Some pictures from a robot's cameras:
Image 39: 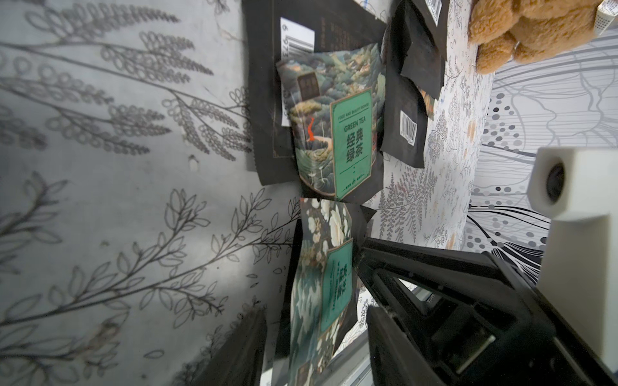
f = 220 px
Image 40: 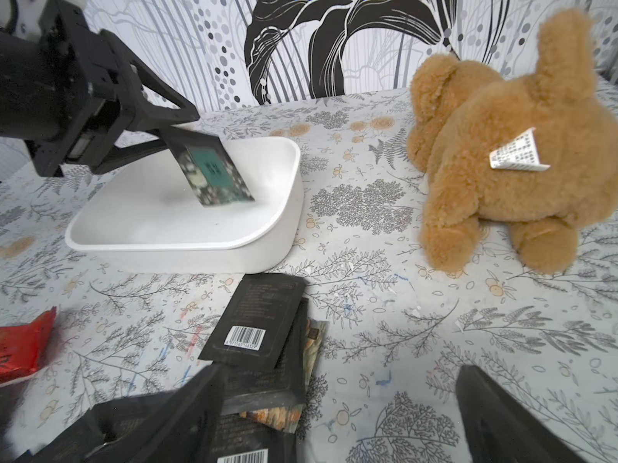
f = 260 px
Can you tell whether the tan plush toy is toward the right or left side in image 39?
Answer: right
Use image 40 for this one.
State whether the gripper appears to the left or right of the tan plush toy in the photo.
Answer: left
